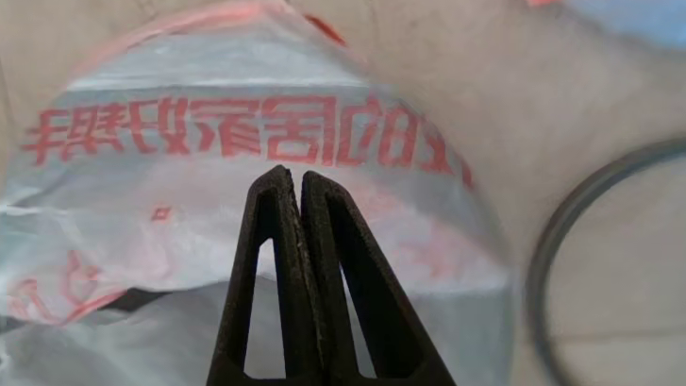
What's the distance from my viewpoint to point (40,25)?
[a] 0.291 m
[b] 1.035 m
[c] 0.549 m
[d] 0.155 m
c

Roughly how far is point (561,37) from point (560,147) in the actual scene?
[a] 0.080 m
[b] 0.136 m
a

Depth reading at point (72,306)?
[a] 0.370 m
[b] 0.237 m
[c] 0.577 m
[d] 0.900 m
b

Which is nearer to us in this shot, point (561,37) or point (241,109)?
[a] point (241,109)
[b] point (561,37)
a

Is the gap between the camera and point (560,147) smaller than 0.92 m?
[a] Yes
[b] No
a

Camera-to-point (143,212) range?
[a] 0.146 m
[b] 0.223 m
b

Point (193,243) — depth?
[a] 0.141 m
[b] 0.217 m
b

